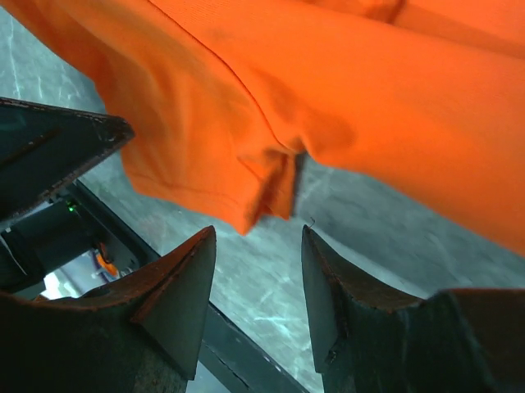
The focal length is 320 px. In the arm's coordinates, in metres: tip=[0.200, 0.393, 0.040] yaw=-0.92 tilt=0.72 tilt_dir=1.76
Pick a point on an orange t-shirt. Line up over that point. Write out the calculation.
Orange t-shirt: at (399, 92)
Where the gripper would land: (283, 215)
Gap right in the image: about 0.049 m
Gap up in the image: about 0.072 m
Image right, in the arm's axes = (cos(yaw), sin(yaw)) = (cos(-0.92), sin(-0.92)) = (0.606, -0.796)
Image up, in the arm's axes = (-sin(yaw), cos(yaw)) = (0.796, 0.606)
Move = gap right * image right + gap up * image up = 0.049 * (0.606, -0.796) + 0.072 * (0.796, 0.606) = (0.087, 0.005) m
Target = tip + move = (0.200, 0.393) + (0.087, 0.005) = (0.287, 0.398) m
Length of the move = sqrt(0.087^2 + 0.005^2) = 0.087 m
Lined up before the move (within 0.02 m)? 0.087 >= 0.02, so no
